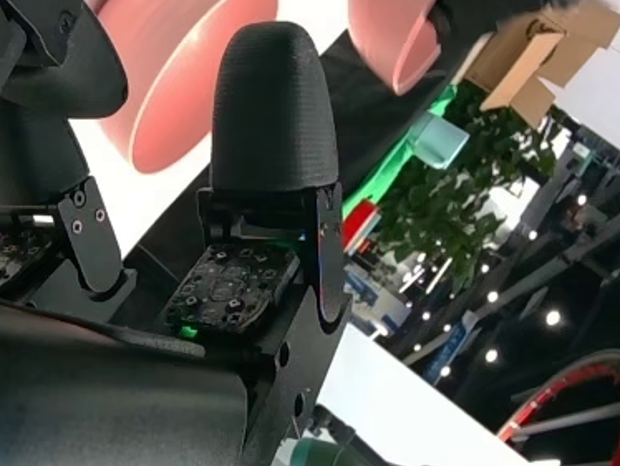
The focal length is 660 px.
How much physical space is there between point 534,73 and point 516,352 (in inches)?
133.13

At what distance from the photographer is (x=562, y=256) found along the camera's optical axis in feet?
16.756

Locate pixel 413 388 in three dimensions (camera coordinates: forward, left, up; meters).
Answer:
(2.243, -0.344, -0.521)

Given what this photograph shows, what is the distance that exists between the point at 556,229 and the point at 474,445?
127.47 inches

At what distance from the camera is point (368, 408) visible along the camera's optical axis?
2207mm

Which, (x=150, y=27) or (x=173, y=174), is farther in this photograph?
(x=173, y=174)

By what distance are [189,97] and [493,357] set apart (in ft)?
16.918

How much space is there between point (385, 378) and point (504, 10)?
1.985 metres

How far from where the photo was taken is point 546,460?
5.131 meters

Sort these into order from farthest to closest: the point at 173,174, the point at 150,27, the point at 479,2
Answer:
the point at 173,174
the point at 479,2
the point at 150,27

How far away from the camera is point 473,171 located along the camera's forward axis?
3755mm

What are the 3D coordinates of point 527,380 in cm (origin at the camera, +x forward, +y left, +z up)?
(523.2, -168.3, -114.1)

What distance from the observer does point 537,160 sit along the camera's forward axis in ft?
13.017

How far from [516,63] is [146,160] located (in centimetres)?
200.2

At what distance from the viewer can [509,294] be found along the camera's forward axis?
5145mm

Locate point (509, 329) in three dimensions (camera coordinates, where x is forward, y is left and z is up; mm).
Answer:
(5184, -1532, -738)

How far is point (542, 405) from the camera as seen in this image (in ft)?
17.184

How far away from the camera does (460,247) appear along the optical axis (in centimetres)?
394.6

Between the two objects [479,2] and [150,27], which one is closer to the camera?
[150,27]

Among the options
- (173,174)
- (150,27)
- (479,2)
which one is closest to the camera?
(150,27)

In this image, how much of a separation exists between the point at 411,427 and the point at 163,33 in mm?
2095

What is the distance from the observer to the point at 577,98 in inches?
98.11
